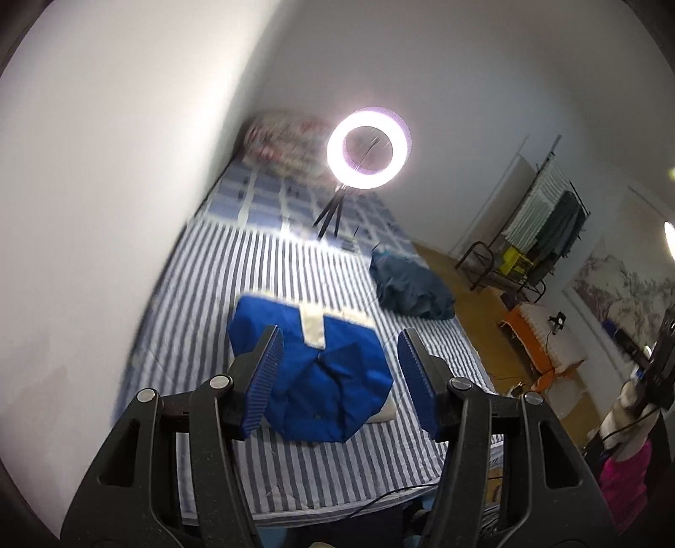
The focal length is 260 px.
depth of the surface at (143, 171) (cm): 25
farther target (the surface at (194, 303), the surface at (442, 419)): surface at (194, 303)
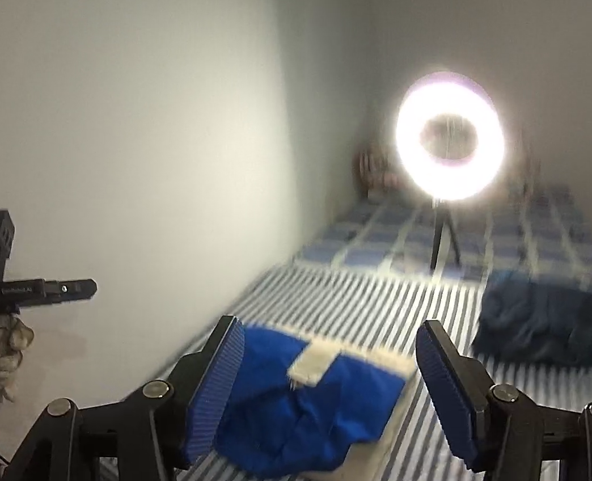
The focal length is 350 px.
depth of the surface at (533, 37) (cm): 122
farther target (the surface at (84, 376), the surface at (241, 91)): surface at (241, 91)
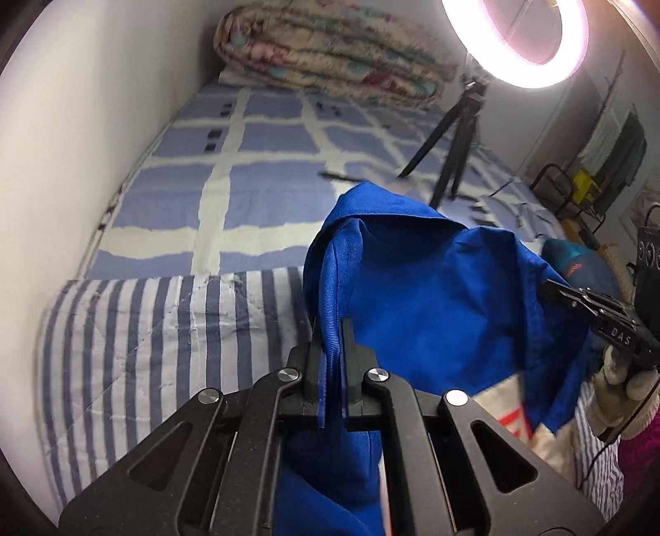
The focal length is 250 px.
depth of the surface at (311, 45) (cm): 48
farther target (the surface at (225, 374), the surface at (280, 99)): surface at (280, 99)
